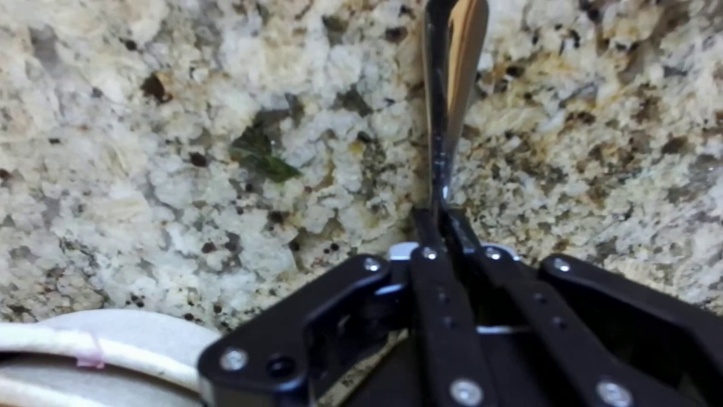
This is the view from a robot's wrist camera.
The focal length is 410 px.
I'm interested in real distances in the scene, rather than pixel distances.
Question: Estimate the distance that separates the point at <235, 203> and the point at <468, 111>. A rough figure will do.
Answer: 10 centimeters

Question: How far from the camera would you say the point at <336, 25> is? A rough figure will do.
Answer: 14 centimeters

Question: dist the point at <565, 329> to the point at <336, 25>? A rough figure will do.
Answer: 11 centimeters

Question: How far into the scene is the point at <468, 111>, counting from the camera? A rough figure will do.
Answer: 15 centimeters

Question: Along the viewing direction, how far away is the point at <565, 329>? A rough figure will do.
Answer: 9 centimeters

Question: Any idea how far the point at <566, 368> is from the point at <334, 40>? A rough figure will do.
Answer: 12 centimeters

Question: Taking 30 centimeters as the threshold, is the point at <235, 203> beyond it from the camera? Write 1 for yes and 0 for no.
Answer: 0

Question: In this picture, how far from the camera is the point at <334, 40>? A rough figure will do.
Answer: 14 centimeters

